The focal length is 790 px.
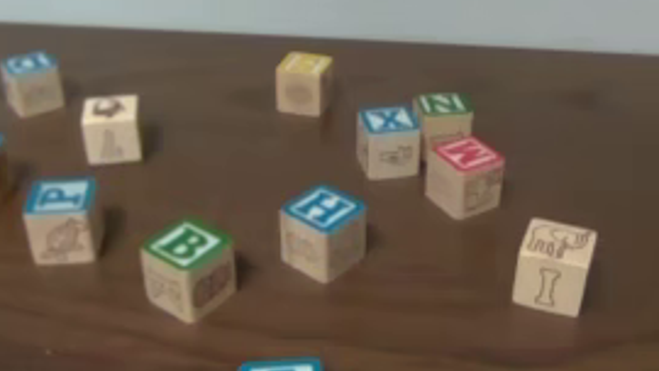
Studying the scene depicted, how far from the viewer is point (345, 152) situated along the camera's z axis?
0.473 m

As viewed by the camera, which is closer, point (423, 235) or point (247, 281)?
point (247, 281)

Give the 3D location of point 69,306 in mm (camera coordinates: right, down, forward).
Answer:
(-117, 54, 362)

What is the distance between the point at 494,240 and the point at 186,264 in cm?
15.6

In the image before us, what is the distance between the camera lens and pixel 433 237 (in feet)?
1.320

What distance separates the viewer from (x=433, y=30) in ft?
1.994

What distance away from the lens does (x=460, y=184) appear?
15.91 inches

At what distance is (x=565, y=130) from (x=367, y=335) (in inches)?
8.82

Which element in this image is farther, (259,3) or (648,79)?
(259,3)

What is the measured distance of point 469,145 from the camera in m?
0.421

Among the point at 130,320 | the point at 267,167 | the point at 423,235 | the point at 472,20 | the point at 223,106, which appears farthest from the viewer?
the point at 472,20

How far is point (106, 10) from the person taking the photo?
0.634m

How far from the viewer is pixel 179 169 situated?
458mm

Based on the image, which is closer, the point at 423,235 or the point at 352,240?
the point at 352,240

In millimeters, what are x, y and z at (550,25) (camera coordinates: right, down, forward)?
(168, -122, 594)

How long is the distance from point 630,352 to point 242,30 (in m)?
0.403

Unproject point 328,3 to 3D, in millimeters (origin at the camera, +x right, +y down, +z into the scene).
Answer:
(0, -140, 606)

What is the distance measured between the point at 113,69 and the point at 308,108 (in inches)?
6.23

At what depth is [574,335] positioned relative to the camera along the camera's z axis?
13.48 inches

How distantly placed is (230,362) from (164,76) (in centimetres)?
28.5

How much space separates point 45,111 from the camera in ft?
1.690

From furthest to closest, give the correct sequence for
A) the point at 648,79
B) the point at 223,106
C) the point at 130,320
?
the point at 648,79, the point at 223,106, the point at 130,320
